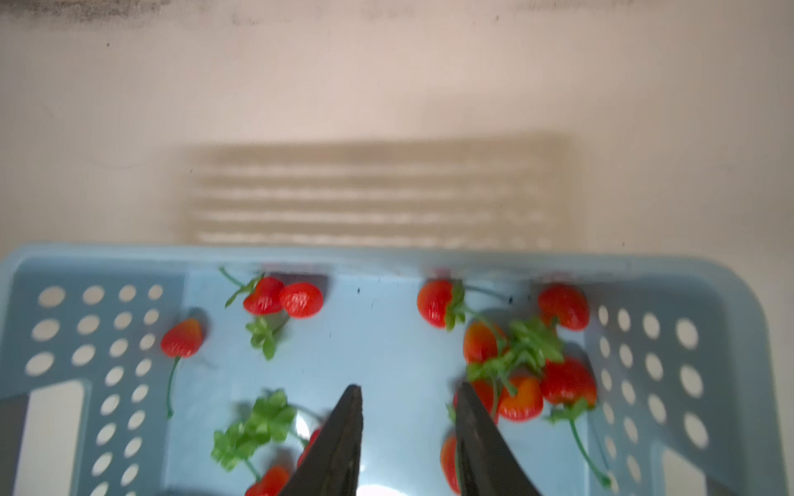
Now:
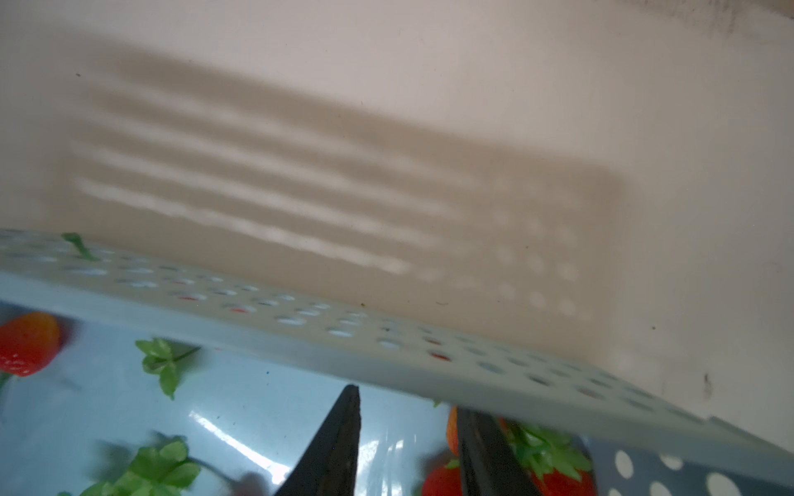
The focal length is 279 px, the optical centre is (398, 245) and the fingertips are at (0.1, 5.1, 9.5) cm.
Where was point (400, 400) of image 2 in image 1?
[423, 339]
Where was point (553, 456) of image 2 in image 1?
[542, 348]
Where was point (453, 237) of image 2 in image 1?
[442, 211]
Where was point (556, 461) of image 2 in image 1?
[545, 351]
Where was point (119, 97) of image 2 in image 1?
[213, 177]
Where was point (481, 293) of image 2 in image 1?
[472, 247]
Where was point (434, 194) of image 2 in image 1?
[423, 185]
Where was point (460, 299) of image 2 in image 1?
[455, 255]
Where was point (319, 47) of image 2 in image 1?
[328, 110]
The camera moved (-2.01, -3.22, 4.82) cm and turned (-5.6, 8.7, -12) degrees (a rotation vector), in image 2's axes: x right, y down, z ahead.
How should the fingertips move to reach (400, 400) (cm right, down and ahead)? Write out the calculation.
In image 1: (423, 339)
Lens distortion: small
With the camera's turn undone = (423, 339) rotated by (5.6, -8.7, 12) degrees = (364, 309)
Disparity in y = 309 - 400 = -91 px
Pixels from centre = 309 - 245 = 64 px
Depth = (focal length * move down - pixels from centre * move ahead) / disparity = (279 * (-3.22) - 64 * 4.82) / (-91) = (-898.38 - 308.48) / (-91) = -1206.86 / (-91) = 13.3 cm
Right of the camera ≈ 0.1 cm
Down from the camera ≈ 6.9 cm
From the fingertips = (right, down, depth) - fingertips = (0.1, 6.9, 13.3) - (0.1, 5.1, 9.5) = (0.0, 1.8, 3.8) cm
Between the fingers? no
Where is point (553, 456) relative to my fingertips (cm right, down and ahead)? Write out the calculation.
In image 1: (542, 348)
Lens distortion: small
With the camera's turn undone = (542, 348) rotated by (5.6, -8.7, 12) degrees = (469, 334)
Disparity in y = 334 - 456 = -122 px
Pixels from centre = 334 - 245 = 89 px
Depth = (focal length * move down - pixels from centre * move ahead) / disparity = (279 * (-3.22) - 89 * 4.82) / (-122) = (-898.38 - 428.98) / (-122) = -1327.36 / (-122) = 10.9 cm
Right of the camera ≈ 6.0 cm
Down from the camera ≈ 7.7 cm
From the fingertips = (right, down, depth) - fingertips = (6.0, 7.7, 10.9) - (0.1, 5.1, 9.5) = (5.9, 2.6, 1.4) cm
Between the fingers? no
